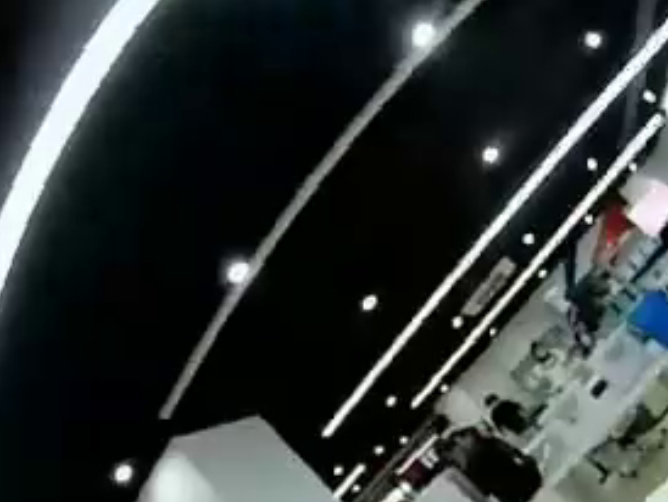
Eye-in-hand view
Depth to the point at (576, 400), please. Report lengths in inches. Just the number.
91
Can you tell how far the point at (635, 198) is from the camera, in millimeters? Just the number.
4912
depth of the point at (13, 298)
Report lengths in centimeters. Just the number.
211
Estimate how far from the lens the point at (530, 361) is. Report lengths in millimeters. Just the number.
3983
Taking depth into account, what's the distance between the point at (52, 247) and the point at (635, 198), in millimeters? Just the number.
5265
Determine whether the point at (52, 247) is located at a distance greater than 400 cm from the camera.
No
